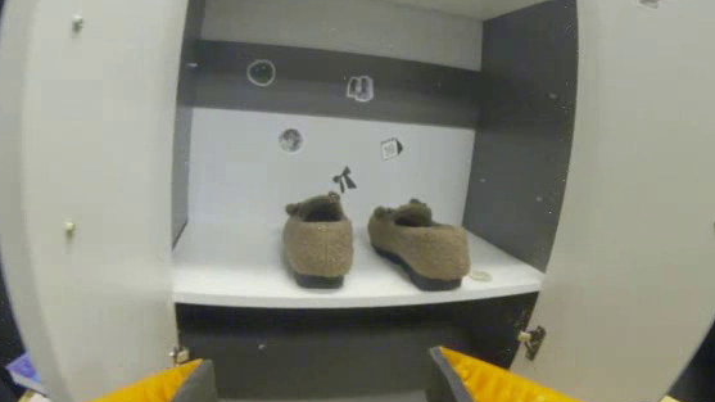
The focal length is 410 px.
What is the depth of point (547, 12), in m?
0.529
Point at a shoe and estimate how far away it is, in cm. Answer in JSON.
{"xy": [316, 226], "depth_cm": 46.1}
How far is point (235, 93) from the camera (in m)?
0.691
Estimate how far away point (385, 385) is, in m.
0.475
